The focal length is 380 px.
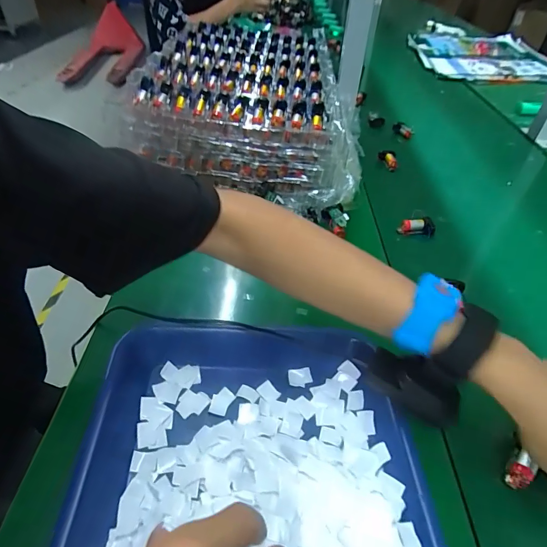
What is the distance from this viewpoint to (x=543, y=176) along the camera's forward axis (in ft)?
2.379

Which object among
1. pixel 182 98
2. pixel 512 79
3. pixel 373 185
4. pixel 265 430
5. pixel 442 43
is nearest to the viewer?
pixel 265 430

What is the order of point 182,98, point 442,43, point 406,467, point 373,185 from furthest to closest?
point 442,43
point 373,185
point 182,98
point 406,467

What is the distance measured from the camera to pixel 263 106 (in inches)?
21.34

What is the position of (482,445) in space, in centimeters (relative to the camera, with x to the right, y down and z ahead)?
(20.0, 16.5, 36.9)

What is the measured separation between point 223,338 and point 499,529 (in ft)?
1.026

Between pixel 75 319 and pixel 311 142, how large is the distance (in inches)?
15.63

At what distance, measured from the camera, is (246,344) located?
36.8 cm

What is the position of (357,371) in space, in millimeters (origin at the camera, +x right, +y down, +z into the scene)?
(80, 95, 367)

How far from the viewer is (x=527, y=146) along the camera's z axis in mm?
825

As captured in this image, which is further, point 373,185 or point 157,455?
point 373,185

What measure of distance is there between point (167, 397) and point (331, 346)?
164 mm

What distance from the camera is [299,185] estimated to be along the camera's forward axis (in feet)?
1.784

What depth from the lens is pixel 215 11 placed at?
1593mm

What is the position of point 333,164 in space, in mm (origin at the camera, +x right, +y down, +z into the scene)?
(84, -153, 536)

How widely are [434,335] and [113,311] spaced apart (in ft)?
0.974

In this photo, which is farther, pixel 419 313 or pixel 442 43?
pixel 442 43

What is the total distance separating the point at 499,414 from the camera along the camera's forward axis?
36.2cm

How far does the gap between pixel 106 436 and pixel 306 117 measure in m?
0.467

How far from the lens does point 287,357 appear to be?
36.9cm

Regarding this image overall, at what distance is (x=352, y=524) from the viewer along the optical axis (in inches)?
10.55

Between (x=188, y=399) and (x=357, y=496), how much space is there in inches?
6.21
